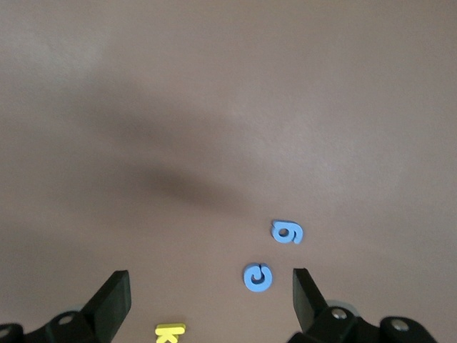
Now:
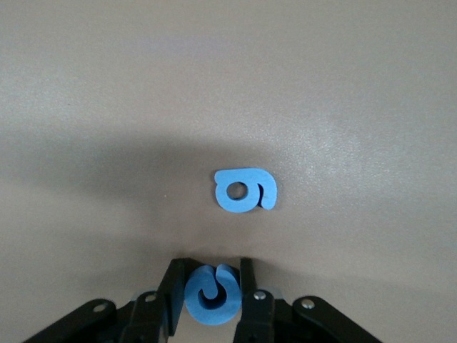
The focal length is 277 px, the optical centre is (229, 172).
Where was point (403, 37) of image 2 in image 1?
[378, 173]
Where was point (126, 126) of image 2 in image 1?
[234, 189]
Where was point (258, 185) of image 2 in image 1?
[294, 231]
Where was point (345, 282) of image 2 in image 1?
[324, 283]
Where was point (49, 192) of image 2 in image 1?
[188, 215]
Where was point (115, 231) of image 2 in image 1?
[217, 239]
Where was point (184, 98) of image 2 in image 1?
[266, 182]
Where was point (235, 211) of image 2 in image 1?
[280, 241]
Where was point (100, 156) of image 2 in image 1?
[218, 202]
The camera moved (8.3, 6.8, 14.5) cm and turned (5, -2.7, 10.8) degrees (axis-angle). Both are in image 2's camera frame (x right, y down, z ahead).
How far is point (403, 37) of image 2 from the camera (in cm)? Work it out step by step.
In image 1: (378, 173)
Lens distortion: small
Without the rotation = (378, 173) rotated by (-5, 2.7, -10.8) degrees = (395, 167)
Disparity in y = 167 − 37 = 130 px
Pixels from centre = 167 − 172 = -5 px
Depth = (focal length × move down − pixels from centre × move ahead) ÷ disparity = (277 × 6.8 − (-5) × 14.5) ÷ 130 = (1883.6 − (-72.5)) ÷ 130 = 1956.1 ÷ 130 = 15.0 cm
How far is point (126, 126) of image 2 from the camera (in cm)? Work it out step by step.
In image 1: (234, 189)
Lens distortion: small
Without the rotation = (234, 189) rotated by (-5, 2.7, -10.8) degrees = (253, 211)
Disparity in x = 253 − 126 = 127 px
Pixels from centre = 253 − 229 = 24 px
Depth = (focal length × move right − pixels from centre × move ahead) ÷ disparity = (277 × 8.3 − 24 × 14.5) ÷ 127 = (2299.1 − 348) ÷ 127 = 1951.1 ÷ 127 = 15.4 cm
